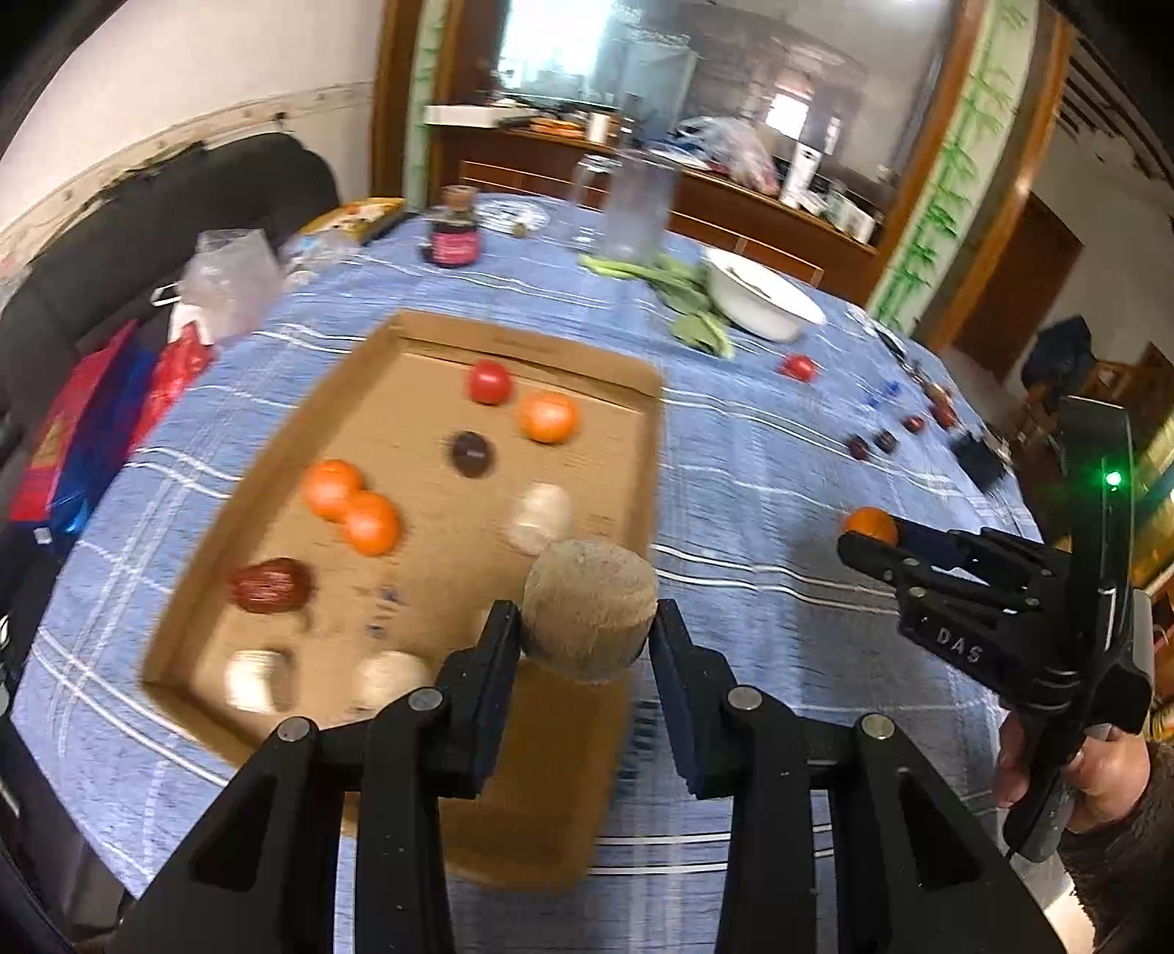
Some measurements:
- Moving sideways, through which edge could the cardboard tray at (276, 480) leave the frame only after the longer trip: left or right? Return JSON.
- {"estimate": "right"}
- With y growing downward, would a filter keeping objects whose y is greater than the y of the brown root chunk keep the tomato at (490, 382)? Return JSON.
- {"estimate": "no"}
